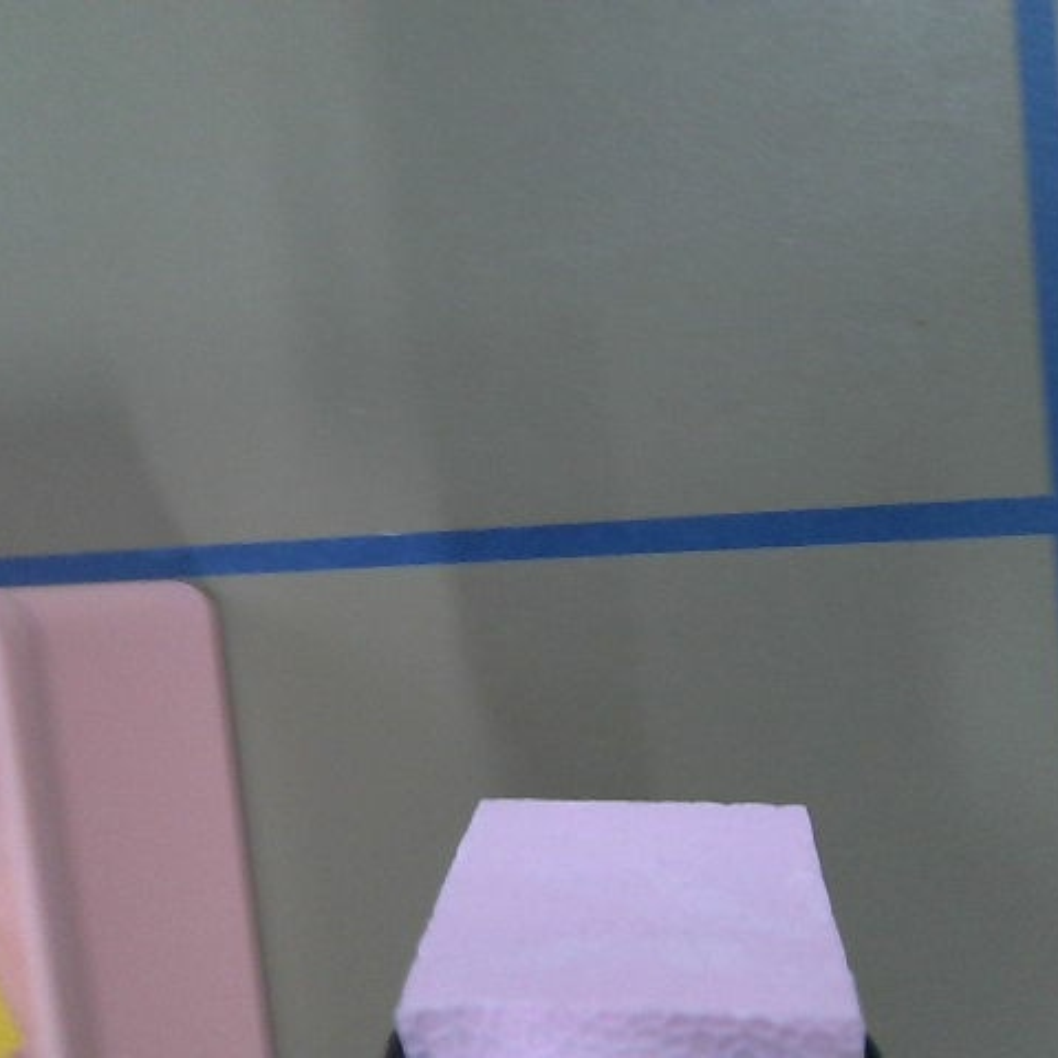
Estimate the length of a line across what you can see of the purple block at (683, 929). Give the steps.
Actual size ≈ 4.5 cm
Edge pixels: (428, 929), (836, 929)
Size in the image = 836 - 428 = 408 px
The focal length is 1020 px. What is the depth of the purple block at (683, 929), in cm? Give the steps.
Depth = focal length × actual size / size in the image = 1020 × 4.5 / 408 = 11.2 cm
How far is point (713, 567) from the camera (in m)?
0.29
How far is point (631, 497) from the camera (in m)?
0.30
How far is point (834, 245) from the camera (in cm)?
27.8
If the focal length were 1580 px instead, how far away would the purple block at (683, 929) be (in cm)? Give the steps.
Depth = focal length × actual size / size in the image = 1580 × 4.5 / 408 = 17.4 cm
